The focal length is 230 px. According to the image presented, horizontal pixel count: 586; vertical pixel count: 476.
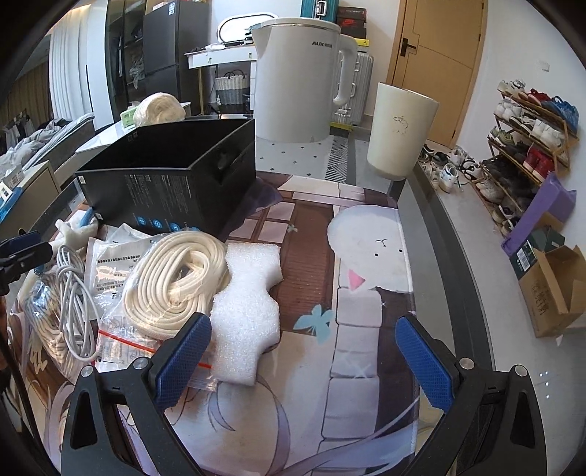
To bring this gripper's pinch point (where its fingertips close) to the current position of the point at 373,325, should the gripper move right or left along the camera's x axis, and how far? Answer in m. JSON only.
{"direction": "right", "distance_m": 0.046}

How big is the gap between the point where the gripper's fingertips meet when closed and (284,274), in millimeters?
44

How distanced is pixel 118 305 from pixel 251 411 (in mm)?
101

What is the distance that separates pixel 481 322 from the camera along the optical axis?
0.487 feet

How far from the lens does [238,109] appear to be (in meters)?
1.716

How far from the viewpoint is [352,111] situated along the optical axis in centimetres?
153.1

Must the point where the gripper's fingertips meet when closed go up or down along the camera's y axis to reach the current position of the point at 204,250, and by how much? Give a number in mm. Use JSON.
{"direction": "up", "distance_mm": 39}

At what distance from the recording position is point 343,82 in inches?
13.15

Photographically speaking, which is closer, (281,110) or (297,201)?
(297,201)

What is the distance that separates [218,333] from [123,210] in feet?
0.507

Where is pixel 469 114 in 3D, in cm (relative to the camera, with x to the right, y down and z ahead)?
(170.3, -143.7, 149.1)

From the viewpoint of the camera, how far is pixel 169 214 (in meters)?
0.149

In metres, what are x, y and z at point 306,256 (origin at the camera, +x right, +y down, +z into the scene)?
(0.002, 0.002, 0.178)

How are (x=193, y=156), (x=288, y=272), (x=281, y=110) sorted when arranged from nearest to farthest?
(x=288, y=272)
(x=193, y=156)
(x=281, y=110)

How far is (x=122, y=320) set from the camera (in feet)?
0.313

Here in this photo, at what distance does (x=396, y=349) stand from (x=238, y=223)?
164 millimetres

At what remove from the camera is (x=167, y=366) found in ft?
0.206

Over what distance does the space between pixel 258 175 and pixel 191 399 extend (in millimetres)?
236

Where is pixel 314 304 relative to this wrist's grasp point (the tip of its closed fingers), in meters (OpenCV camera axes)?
(0.006, -0.002, 0.021)

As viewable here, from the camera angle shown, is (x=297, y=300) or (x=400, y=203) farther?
(x=400, y=203)

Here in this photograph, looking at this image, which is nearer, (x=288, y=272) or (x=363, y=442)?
(x=363, y=442)

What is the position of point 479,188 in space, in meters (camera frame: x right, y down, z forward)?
(1.329, -0.499, 1.268)

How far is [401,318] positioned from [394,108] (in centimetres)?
23.5

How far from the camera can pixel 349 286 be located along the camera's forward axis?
0.531 ft

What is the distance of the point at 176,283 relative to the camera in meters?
0.117

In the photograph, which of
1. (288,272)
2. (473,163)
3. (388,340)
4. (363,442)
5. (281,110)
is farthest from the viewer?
(473,163)

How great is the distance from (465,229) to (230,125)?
4.046 ft
